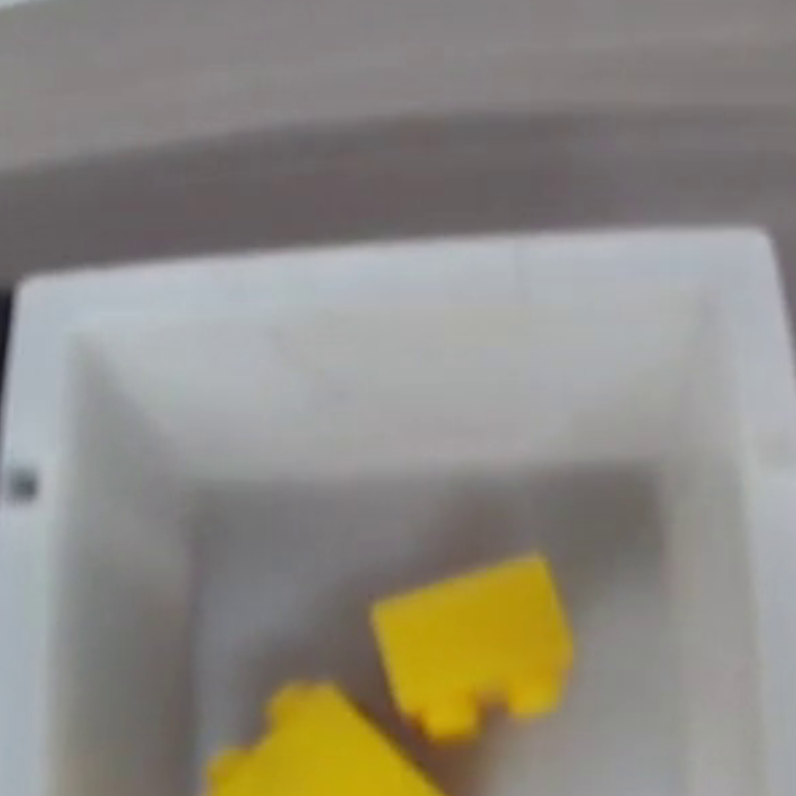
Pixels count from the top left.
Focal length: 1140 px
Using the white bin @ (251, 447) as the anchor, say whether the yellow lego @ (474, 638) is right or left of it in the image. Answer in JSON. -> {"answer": "right"}
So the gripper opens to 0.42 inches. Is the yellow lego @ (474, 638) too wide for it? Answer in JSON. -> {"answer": true}
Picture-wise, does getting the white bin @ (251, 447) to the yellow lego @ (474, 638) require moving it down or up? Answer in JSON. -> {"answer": "down"}
